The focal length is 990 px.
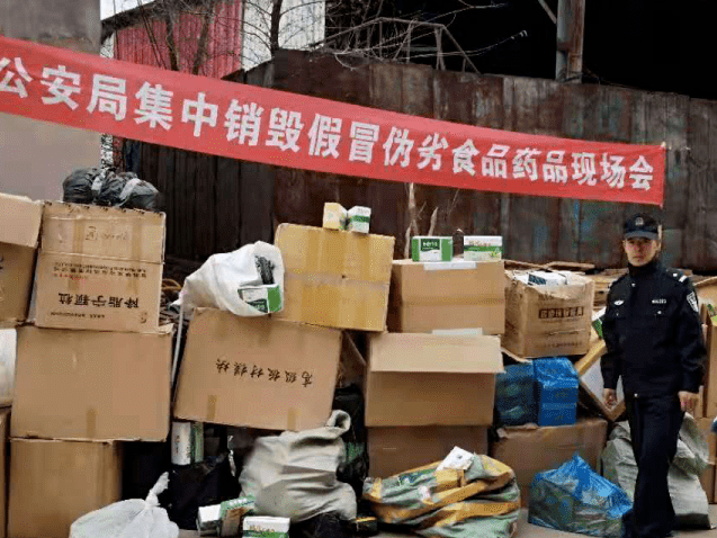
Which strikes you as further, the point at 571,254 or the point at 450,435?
the point at 571,254

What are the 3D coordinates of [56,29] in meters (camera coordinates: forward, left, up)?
(8.35, 2.46, 1.95)

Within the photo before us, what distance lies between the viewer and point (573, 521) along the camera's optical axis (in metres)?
5.33

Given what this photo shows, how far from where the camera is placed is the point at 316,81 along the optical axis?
7.96 meters

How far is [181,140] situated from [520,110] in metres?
3.61

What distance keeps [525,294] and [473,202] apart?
2.63 metres

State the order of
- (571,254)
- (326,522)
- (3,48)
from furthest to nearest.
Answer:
(571,254) > (3,48) > (326,522)

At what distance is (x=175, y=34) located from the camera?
12.0 m

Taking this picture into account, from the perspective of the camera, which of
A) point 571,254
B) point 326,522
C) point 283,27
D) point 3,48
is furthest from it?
point 283,27

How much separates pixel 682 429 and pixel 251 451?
2.60 m

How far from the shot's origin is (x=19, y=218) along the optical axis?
4931mm

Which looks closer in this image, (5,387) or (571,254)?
(5,387)

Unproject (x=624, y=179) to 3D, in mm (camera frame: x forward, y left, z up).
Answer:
(8401, -2282, 769)

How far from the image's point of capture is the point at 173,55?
1108cm

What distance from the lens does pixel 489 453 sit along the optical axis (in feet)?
19.1

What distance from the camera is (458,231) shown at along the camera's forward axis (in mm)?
8548

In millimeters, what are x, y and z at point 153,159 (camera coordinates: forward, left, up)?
(12068, 2436, 1306)

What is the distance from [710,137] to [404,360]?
235 inches

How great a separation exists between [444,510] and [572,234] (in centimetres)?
469

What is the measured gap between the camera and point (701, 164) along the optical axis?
991 centimetres

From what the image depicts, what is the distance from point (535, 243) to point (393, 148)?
89.8 inches

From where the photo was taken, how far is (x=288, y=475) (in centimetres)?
506

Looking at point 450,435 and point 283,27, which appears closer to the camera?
point 450,435
